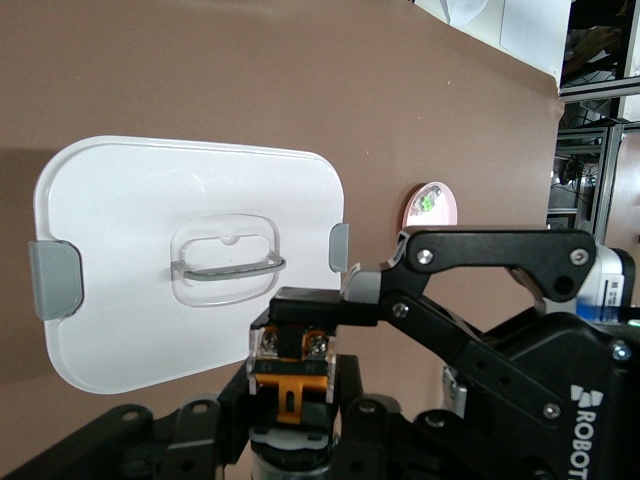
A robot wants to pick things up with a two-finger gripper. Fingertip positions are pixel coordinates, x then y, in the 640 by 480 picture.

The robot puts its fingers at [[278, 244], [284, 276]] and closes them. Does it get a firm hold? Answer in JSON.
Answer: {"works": false, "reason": "off_balance"}

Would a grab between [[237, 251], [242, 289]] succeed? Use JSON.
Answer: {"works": true}

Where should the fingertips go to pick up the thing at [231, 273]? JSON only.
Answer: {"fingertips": [[234, 259], [235, 283]]}

